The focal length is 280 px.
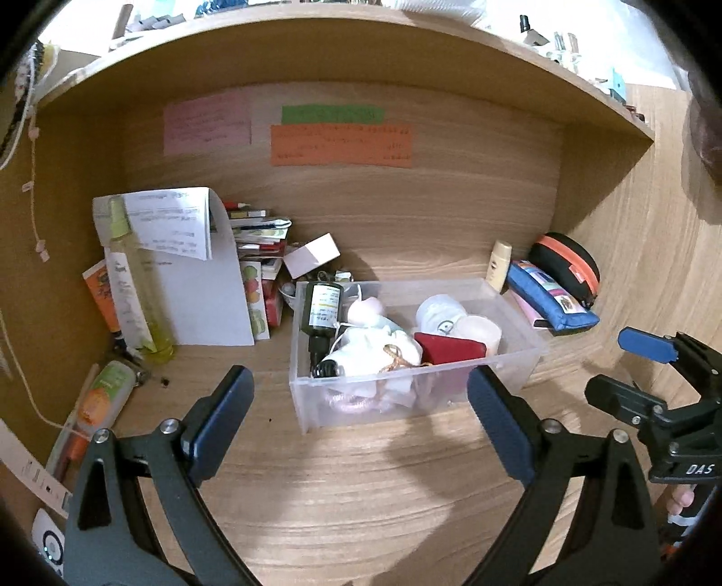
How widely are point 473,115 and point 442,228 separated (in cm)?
20.3

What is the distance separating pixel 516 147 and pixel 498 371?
0.386 metres

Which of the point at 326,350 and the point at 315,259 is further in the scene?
the point at 315,259

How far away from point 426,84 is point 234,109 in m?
0.275

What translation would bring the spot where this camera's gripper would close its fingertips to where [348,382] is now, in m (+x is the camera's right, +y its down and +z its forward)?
(-0.009, 0.035, 0.075)

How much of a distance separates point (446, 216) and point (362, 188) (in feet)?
0.487

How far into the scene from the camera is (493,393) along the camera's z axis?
8.6 cm

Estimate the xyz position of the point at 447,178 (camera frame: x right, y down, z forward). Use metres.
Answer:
(0.138, -0.181, 0.403)

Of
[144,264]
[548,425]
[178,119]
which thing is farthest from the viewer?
[178,119]

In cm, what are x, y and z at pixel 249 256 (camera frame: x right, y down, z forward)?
(-13.3, -4.2, 31.2)

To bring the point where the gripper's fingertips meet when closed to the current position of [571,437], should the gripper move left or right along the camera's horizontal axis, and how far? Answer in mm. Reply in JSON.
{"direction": "right", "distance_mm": 62}

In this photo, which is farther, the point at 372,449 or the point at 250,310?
the point at 250,310

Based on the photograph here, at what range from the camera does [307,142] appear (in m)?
0.349

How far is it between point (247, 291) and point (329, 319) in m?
0.123

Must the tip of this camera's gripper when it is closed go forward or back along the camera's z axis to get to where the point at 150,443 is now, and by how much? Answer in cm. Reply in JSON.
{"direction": "back", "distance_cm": 7.7}

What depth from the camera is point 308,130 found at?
13.42 inches

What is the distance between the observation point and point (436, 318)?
0.318 metres

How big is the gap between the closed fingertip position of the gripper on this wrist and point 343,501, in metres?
0.144

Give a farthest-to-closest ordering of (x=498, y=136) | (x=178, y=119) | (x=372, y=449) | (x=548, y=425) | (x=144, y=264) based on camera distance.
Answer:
(x=498, y=136)
(x=178, y=119)
(x=144, y=264)
(x=372, y=449)
(x=548, y=425)

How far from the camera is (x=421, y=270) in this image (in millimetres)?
476

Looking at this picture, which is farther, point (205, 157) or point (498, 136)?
point (498, 136)

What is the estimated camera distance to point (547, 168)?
1.325 feet

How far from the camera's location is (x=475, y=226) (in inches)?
17.73

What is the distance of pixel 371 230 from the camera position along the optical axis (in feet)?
1.411

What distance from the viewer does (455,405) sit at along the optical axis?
0.859 feet

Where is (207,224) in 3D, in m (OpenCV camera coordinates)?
(-0.138, -0.061, 0.218)

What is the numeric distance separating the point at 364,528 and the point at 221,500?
120mm
